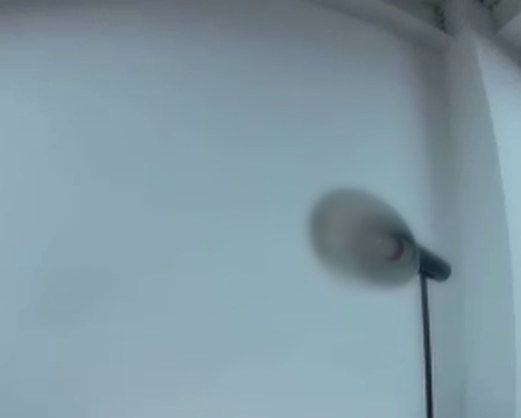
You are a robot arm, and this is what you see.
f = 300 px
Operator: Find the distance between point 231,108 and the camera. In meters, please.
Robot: approximately 1.162 metres
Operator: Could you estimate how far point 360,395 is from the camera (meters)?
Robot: approximately 0.844 metres
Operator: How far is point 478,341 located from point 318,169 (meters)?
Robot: approximately 0.911 metres
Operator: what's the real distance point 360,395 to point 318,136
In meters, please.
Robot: approximately 0.972 metres
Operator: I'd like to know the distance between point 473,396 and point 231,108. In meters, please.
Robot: approximately 1.443 metres
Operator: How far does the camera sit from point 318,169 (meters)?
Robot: approximately 1.121 metres
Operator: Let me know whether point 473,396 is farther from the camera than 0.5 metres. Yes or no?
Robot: yes
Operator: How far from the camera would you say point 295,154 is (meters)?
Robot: approximately 1.129 metres
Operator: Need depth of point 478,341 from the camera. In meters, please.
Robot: approximately 0.855 metres
